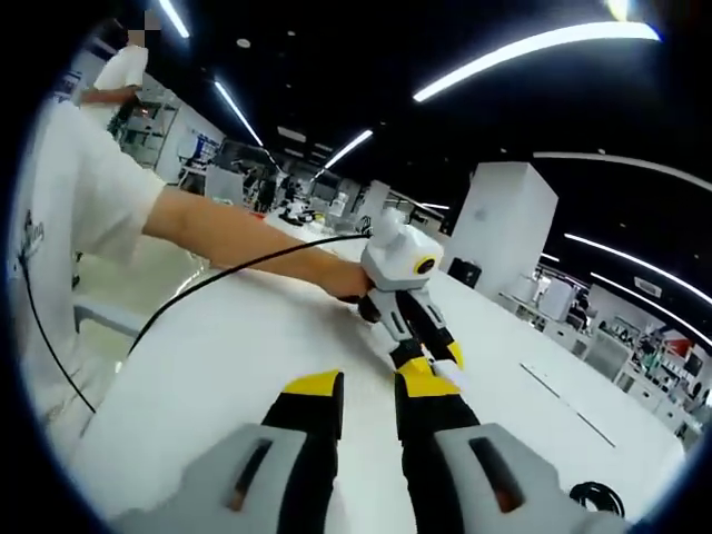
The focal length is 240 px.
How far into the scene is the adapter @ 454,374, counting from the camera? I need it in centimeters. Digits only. 21.3
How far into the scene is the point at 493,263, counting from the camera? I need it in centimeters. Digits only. 275.3
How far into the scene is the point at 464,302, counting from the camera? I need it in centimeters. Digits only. 83.0
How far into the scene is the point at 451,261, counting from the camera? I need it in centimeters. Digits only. 351.4
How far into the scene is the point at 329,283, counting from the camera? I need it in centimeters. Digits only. 30.3
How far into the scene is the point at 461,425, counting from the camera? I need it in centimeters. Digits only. 6.6
